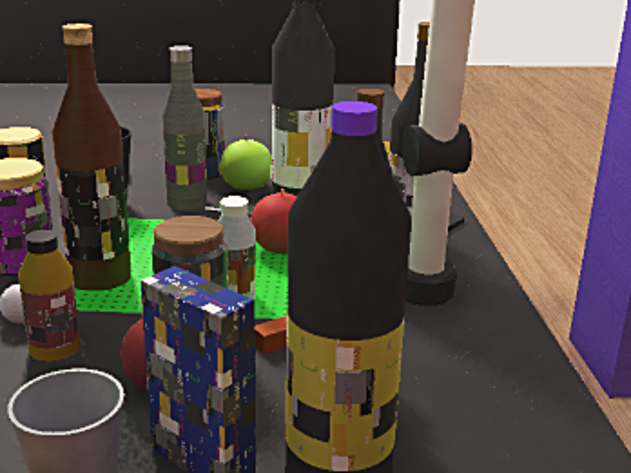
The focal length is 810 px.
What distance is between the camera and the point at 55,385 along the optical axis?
2.107 ft

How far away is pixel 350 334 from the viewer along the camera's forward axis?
56.9cm

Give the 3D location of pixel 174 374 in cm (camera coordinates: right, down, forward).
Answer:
(-11.1, 10.9, 63.7)

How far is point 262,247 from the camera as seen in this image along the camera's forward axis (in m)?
1.051

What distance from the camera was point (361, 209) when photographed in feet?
1.778

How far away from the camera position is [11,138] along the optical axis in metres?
1.128

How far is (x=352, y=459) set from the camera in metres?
0.614

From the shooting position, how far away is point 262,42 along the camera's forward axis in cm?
188.5

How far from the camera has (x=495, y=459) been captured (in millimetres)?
698

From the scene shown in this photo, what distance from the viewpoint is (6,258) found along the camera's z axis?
96.9 cm
